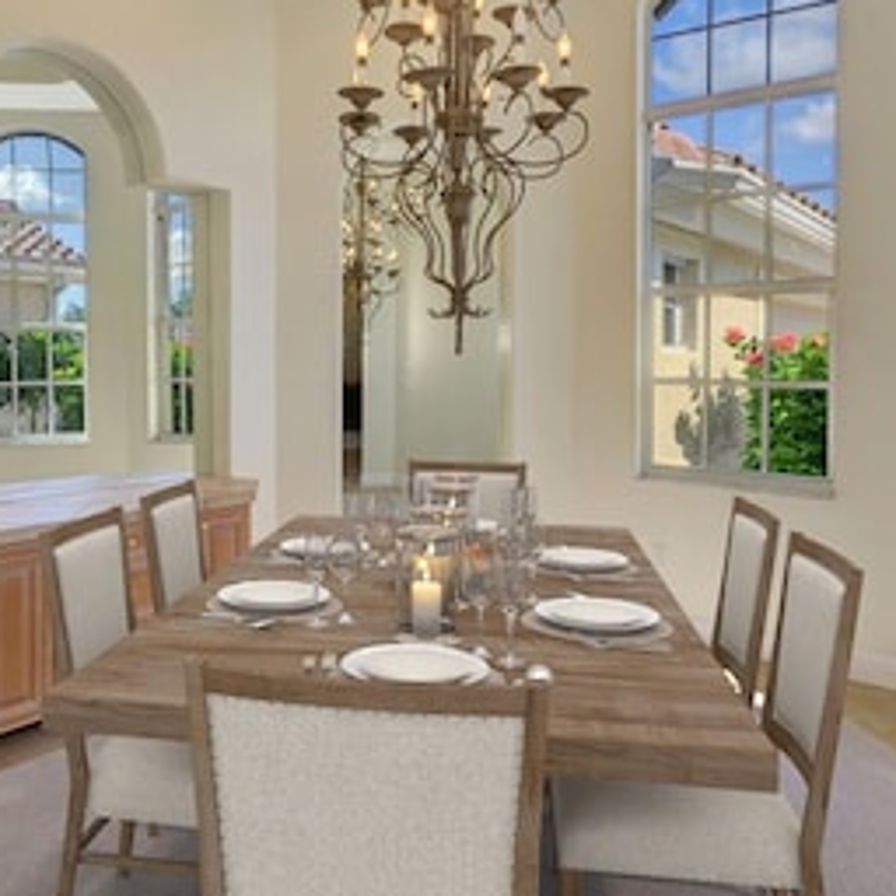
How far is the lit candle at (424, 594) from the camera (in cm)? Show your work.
Endpoints: (426, 554), (426, 634)
Actual size ~ 17.1 cm
Apparent size = 634 - 554 = 80 px
Focal length ~ 970 px
Depth = focal length * actual size / apparent size = 970 * 17.1 / 80 = 207.3 cm
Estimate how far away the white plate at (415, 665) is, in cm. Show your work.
Endpoints: (339, 660), (488, 664)
Actual size ~ 27.3 cm
Apparent size = sqrt((488 - 339)**2 + (664 - 660)**2) = 149 px
Depth = focal length * actual size / apparent size = 970 * 27.3 / 149 = 177.7 cm
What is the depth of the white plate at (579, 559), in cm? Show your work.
Endpoints: (538, 556), (630, 565)
Actual size ~ 25.1 cm
Apparent size = sqrt((630 - 538)**2 + (565 - 556)**2) = 92 px
Depth = focal length * actual size / apparent size = 970 * 25.1 / 92 = 264.6 cm
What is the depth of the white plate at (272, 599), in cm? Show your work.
Endpoints: (214, 596), (330, 596)
Actual size ~ 26.6 cm
Apparent size = 330 - 214 = 116 px
Depth = focal length * actual size / apparent size = 970 * 26.6 / 116 = 222.4 cm
